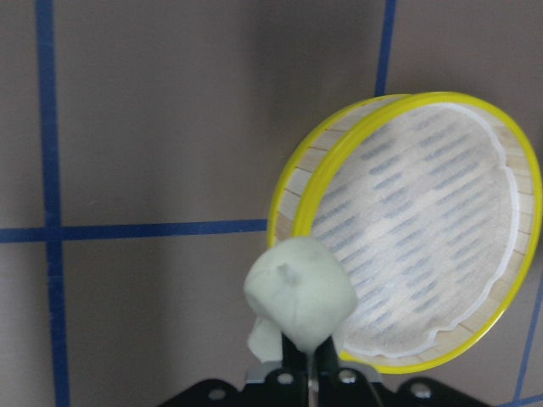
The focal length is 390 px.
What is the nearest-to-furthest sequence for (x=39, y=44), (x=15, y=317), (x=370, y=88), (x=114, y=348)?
(x=39, y=44) → (x=15, y=317) → (x=114, y=348) → (x=370, y=88)

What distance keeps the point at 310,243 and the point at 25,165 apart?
203 mm

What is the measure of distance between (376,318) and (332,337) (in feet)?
0.579

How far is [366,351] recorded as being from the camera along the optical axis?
29.6 cm

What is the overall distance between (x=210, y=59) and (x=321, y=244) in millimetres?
177

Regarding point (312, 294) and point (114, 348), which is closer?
point (312, 294)

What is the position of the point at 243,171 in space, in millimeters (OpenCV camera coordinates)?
(-24, -23, 295)

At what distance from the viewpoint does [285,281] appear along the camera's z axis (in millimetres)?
127

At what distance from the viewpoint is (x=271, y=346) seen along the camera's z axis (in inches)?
5.58

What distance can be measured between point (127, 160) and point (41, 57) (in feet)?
0.258

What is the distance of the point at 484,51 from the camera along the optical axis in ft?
1.126

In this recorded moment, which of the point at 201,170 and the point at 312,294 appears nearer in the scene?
the point at 312,294

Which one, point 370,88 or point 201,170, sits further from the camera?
point 370,88

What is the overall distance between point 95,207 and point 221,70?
12.8 cm

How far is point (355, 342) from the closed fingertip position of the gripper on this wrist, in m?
0.150

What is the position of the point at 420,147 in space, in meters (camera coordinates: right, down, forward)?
(0.108, -0.041, 0.291)

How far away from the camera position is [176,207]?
285mm

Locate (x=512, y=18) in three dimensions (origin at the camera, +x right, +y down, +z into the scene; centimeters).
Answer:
(20.9, -16.3, 34.5)

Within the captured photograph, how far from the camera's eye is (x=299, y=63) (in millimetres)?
291

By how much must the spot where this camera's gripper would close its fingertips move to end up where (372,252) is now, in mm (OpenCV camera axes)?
(62, -21, 140)

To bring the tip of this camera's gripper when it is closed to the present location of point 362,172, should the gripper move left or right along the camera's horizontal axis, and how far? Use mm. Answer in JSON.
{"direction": "right", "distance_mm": 51}

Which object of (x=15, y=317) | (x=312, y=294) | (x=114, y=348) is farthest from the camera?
(x=114, y=348)

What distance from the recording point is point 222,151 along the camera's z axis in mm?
287

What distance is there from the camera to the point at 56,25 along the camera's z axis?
237mm

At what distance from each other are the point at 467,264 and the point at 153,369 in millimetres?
265

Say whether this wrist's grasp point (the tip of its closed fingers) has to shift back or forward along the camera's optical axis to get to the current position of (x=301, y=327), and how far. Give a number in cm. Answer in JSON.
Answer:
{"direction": "back", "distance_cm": 3.5}

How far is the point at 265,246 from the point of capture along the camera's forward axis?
0.315 m
